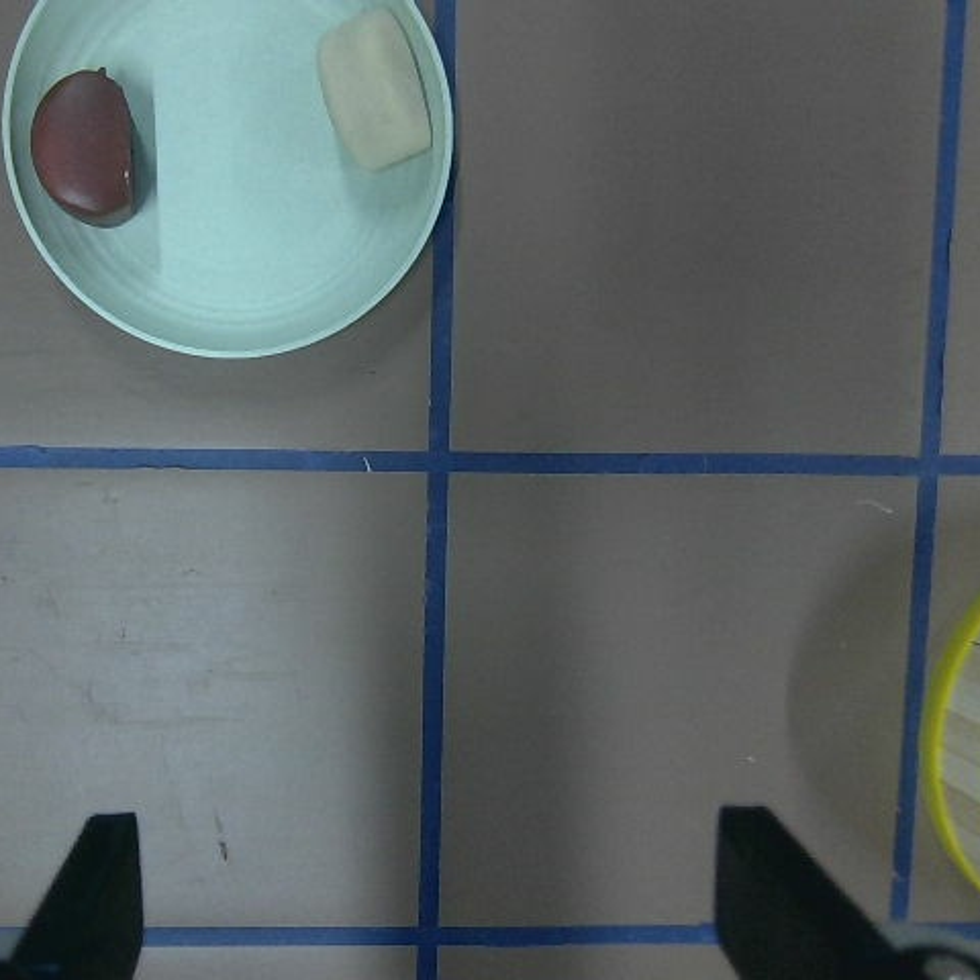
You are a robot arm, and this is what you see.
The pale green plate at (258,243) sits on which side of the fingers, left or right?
left

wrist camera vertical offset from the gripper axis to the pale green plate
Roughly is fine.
14 cm up relative to the gripper axis.

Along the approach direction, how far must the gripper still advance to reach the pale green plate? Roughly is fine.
30 cm in the pointing direction.

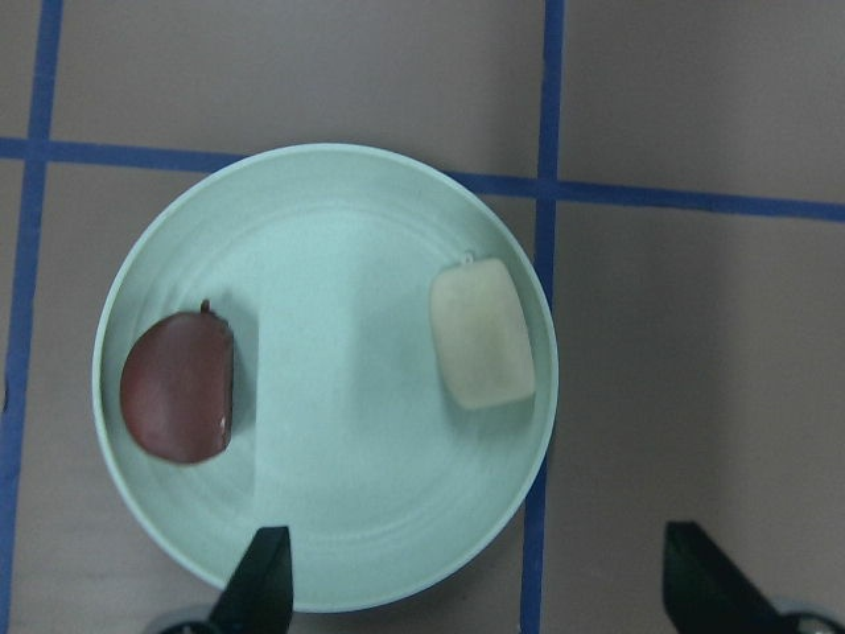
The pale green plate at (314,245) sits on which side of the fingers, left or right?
left

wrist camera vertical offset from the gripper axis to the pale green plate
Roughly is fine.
8 cm up relative to the gripper axis.

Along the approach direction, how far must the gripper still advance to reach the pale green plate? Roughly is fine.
12 cm in the pointing direction.

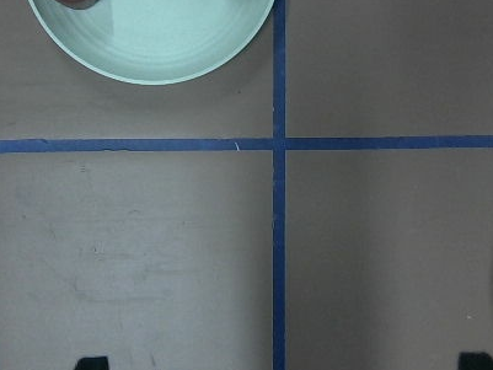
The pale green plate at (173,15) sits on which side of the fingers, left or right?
left

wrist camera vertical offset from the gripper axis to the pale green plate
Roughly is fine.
14 cm up relative to the gripper axis.

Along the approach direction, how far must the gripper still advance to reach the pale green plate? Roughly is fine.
31 cm in the pointing direction.

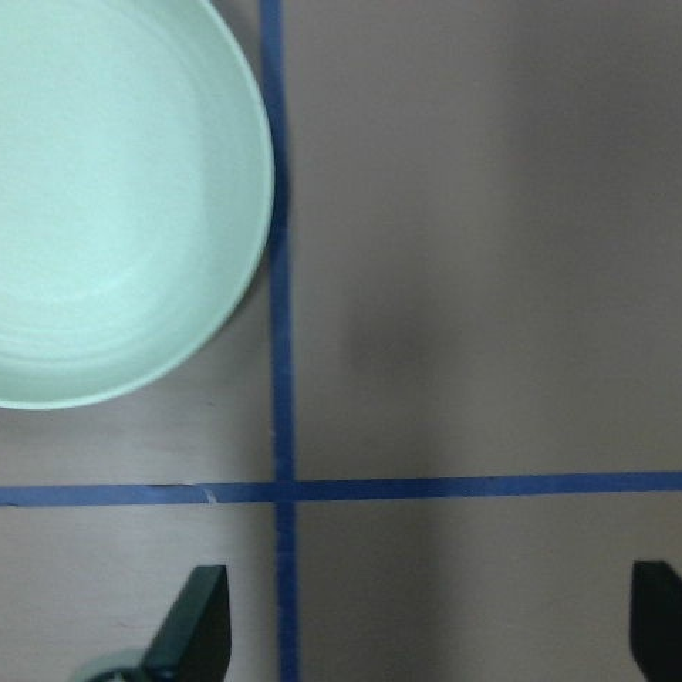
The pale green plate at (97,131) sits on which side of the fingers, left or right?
left

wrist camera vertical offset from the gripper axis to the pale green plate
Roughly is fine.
14 cm up relative to the gripper axis.

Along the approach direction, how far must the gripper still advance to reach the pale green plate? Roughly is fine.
14 cm in the pointing direction.

